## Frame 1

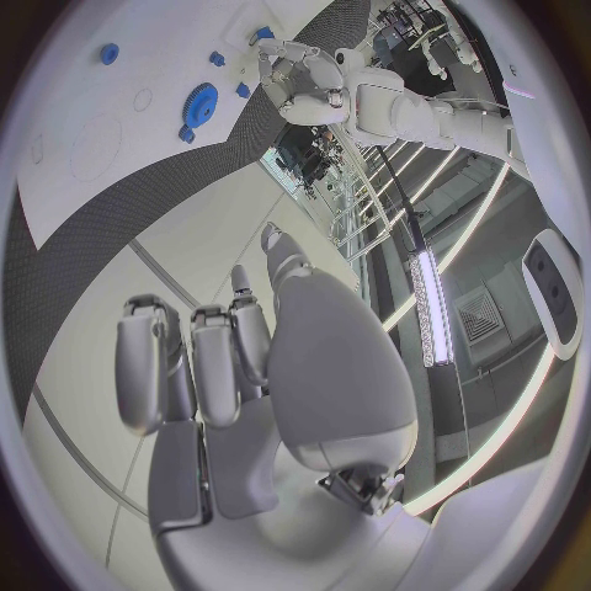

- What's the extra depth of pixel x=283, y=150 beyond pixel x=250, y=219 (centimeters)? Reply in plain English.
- In this image, pixel x=283, y=150 is behind pixel x=250, y=219 by roughly 34.7 centimetres.
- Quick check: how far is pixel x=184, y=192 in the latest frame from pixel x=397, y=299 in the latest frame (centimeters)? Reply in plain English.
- Between pixel x=184, y=192 in the latest frame and pixel x=397, y=299 in the latest frame, the distance is 285.8 centimetres.
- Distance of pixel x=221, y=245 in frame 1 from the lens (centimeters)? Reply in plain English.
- Pixel x=221, y=245 in frame 1 is at a depth of 98.6 centimetres.
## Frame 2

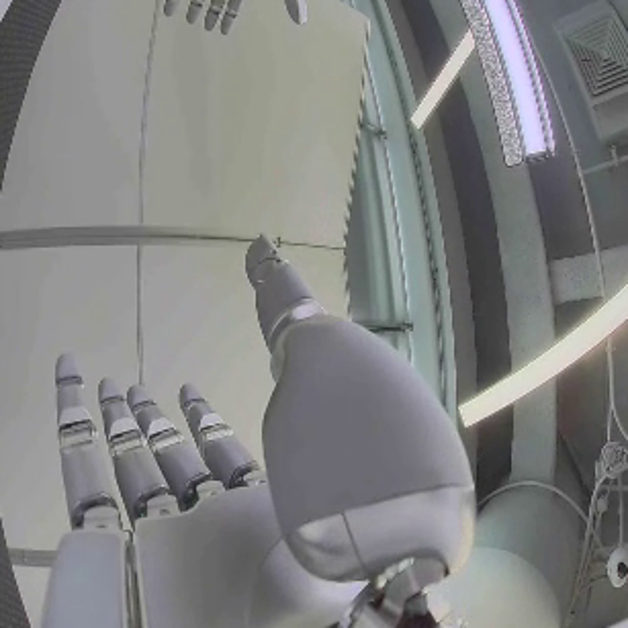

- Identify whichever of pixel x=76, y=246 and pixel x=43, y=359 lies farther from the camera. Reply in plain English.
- From the camera's viewpoint, the farther of pixel x=76, y=246 and pixel x=43, y=359 is pixel x=76, y=246.
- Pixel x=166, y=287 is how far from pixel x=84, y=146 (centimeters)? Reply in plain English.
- Pixel x=84, y=146 and pixel x=166, y=287 sit about 46.9 centimetres from each other.
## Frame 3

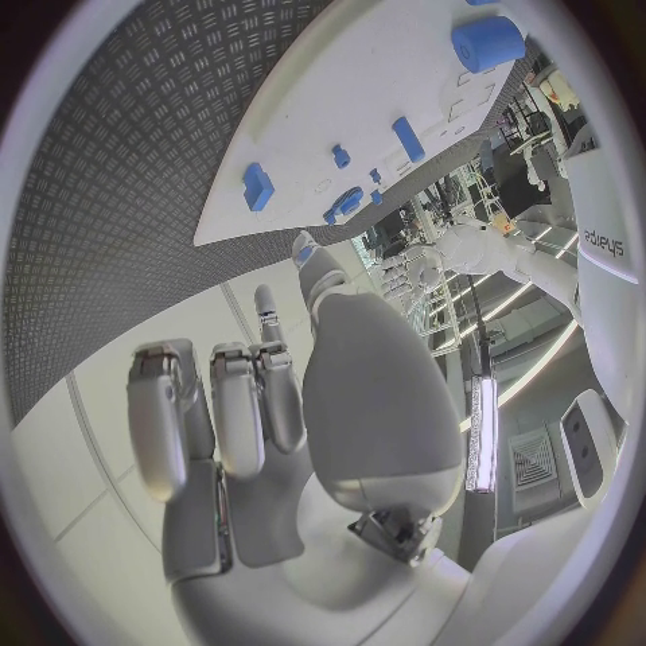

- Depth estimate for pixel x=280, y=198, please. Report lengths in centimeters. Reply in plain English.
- The camera depth at pixel x=280, y=198 is 18.0 centimetres.
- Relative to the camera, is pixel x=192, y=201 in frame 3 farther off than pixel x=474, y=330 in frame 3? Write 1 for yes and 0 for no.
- 0
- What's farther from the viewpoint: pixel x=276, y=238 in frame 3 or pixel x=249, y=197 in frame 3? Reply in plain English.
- Out of pixel x=276, y=238 in frame 3 and pixel x=249, y=197 in frame 3, the one further from the camera is pixel x=276, y=238 in frame 3.
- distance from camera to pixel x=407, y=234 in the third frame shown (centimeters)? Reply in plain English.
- The distance from the camera to pixel x=407, y=234 in the third frame shown is 174.5 centimetres.
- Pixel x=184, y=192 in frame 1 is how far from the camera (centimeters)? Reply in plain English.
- The camera is separated from pixel x=184, y=192 in frame 1 by 31.1 centimetres.
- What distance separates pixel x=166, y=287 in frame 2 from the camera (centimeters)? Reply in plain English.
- The distance between the lens and pixel x=166, y=287 in frame 2 is 73.9 centimetres.
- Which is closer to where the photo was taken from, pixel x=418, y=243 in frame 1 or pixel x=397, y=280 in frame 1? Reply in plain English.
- Between pixel x=418, y=243 in frame 1 and pixel x=397, y=280 in frame 1, the one closer to the camera is pixel x=418, y=243 in frame 1.
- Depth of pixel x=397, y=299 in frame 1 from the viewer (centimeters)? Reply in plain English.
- In camera coordinates, pixel x=397, y=299 in frame 1 has a depth of 236.6 centimetres.
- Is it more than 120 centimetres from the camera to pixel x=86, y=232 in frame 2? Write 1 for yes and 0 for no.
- 0
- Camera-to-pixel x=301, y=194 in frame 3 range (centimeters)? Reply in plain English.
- Pixel x=301, y=194 in frame 3 is at a depth of 19.5 centimetres.
